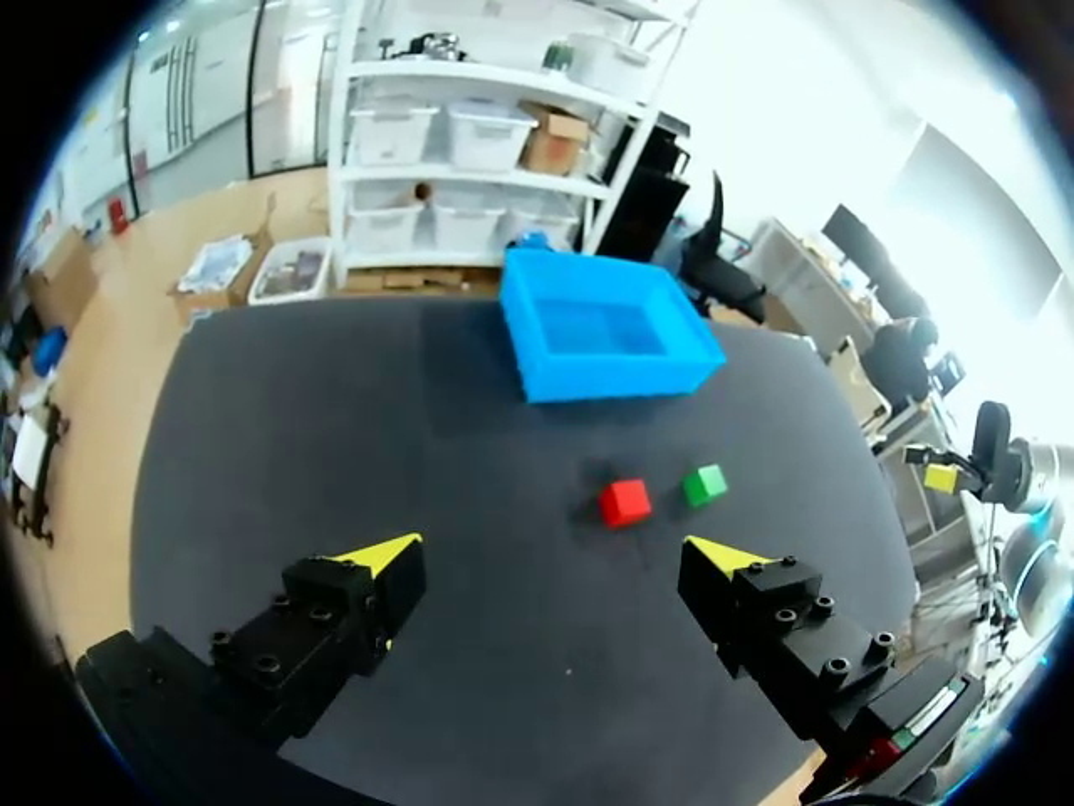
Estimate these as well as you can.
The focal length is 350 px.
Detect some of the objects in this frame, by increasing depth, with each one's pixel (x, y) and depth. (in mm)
red cube: [625, 502], 281 mm
green cube: [705, 484], 318 mm
blue plastic bin: [581, 326], 428 mm
clear plastic storage box: [490, 136], 924 mm
white storage shelf: [435, 170], 993 mm
brown cardboard box: [554, 146], 1054 mm
clear plastic storage box: [292, 271], 1087 mm
clear plastic storage box: [381, 219], 1112 mm
clear plastic storage box: [464, 219], 1244 mm
brown cardboard box: [356, 281], 1306 mm
black office chair: [714, 277], 1377 mm
brown cardboard box: [408, 279], 1380 mm
clear plastic storage box: [529, 210], 1392 mm

